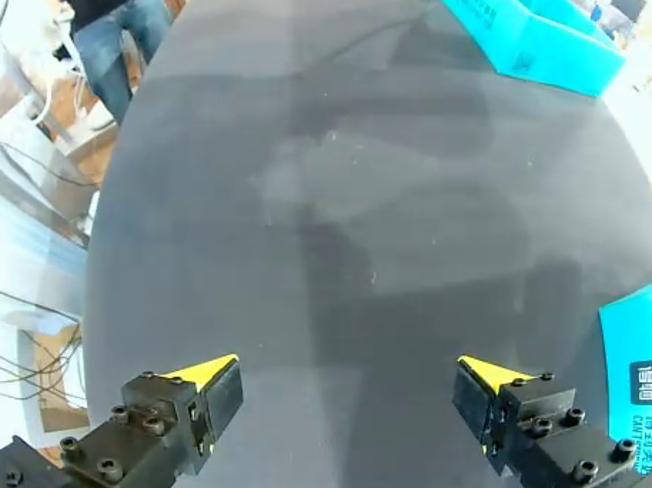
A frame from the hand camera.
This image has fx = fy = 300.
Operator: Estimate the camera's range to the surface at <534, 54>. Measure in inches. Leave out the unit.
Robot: 13
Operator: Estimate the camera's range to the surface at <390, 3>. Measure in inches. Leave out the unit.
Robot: 19
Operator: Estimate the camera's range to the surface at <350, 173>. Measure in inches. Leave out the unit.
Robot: 13
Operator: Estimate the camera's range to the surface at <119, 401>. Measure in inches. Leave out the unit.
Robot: 10
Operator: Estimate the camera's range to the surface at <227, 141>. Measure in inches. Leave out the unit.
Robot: 14
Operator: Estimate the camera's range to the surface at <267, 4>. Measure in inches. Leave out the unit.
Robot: 20
